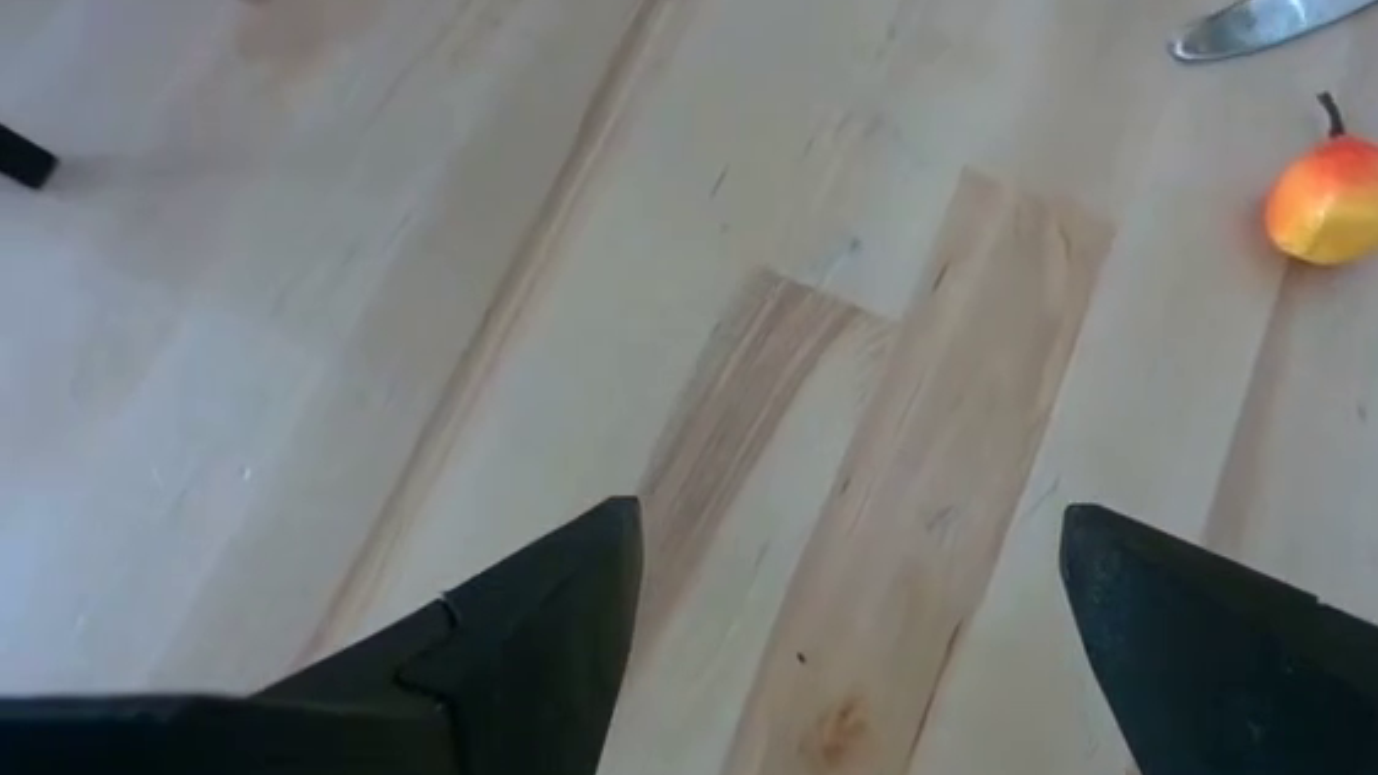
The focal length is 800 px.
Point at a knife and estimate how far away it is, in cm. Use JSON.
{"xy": [1310, 8], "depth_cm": 22.1}
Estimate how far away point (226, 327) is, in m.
0.207
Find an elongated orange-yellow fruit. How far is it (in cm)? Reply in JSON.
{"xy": [1344, 194], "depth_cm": 18.3}
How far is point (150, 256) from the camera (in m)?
0.212
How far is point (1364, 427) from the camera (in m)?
0.196
